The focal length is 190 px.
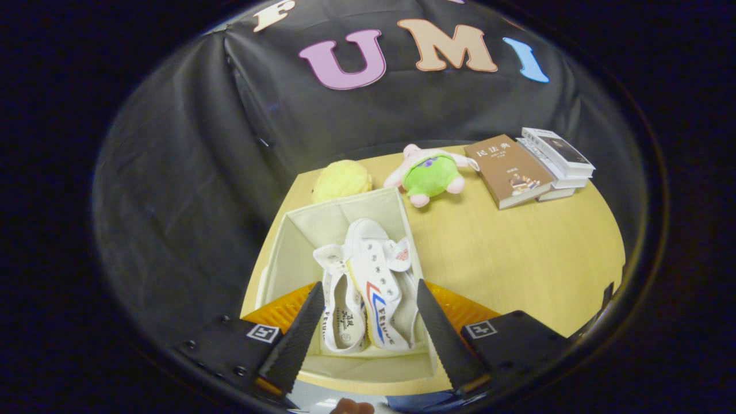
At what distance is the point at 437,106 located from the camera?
606mm

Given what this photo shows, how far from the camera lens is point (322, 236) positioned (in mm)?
334

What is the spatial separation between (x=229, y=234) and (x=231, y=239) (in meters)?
0.024

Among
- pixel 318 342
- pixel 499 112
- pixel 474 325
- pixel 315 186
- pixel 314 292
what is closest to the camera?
pixel 474 325

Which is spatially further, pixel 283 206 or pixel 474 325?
pixel 283 206

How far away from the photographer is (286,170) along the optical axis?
2.795 feet

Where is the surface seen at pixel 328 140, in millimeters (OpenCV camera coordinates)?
(-194, -372, 754)

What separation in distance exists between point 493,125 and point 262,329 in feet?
3.132

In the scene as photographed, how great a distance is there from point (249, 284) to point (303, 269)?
0.270 metres

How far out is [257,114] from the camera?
59.8cm

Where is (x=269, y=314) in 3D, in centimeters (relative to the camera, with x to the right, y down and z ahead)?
(-6.3, 7.0, 8.6)

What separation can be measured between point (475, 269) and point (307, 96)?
846mm

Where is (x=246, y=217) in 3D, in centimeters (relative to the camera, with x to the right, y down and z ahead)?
(-52.2, 1.3, 65.8)

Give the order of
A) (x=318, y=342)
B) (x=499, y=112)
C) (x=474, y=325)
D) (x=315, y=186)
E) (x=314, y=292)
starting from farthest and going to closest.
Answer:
(x=499, y=112) → (x=315, y=186) → (x=318, y=342) → (x=314, y=292) → (x=474, y=325)

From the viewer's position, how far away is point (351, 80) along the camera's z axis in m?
0.535

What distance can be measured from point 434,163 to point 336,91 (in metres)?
0.536

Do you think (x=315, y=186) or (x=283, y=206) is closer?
(x=315, y=186)

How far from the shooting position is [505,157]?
1.381ft

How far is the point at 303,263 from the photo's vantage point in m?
0.297

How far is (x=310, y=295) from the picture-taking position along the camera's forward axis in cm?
12.0

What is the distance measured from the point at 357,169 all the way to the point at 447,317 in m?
0.436

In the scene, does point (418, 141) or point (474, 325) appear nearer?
point (474, 325)

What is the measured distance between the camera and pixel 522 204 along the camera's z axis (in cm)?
36.3
